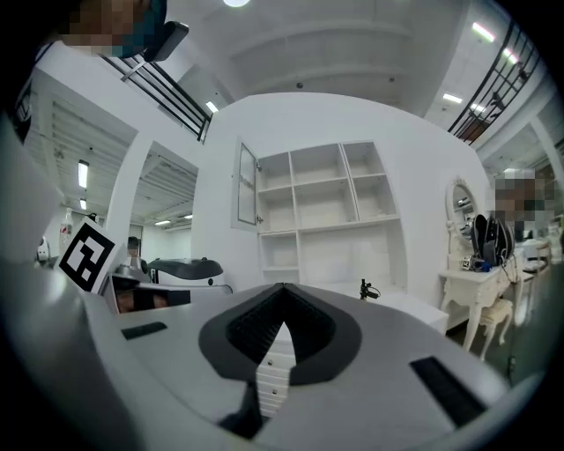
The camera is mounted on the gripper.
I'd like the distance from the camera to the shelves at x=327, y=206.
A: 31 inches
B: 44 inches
B
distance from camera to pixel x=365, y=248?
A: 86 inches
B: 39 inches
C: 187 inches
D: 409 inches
B
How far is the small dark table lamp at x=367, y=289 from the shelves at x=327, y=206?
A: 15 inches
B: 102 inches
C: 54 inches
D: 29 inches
D
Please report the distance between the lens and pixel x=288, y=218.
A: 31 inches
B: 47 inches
B
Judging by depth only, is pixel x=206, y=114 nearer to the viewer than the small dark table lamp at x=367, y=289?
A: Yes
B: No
B
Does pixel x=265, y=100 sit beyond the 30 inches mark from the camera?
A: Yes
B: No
A
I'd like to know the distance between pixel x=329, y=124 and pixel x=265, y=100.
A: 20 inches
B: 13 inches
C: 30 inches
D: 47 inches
D
